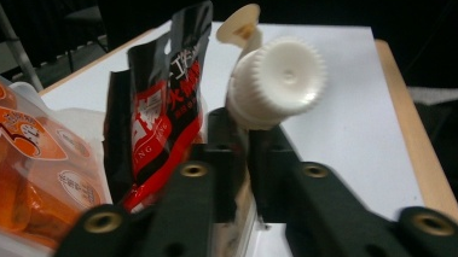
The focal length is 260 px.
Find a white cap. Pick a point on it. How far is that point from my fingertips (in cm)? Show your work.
Where the fingertips would meet: pixel (236, 139), depth ~ 11.4 cm
White cap: pixel (277, 82), depth ~ 7.3 cm
Forward = object depth - fingertip depth = 7.3 - 11.4 = -4.1 cm
Right of the fingertips ~ 0.8 cm
Down from the fingertips ~ -1.8 cm
Total distance = sqrt(forward**2 + right**2 + down**2) = sqrt((-4.1)**2 + 0.8**2 + (-1.8)**2) = 4.5 cm
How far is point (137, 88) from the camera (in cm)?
10.7
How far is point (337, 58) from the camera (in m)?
0.465
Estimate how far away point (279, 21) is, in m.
1.238
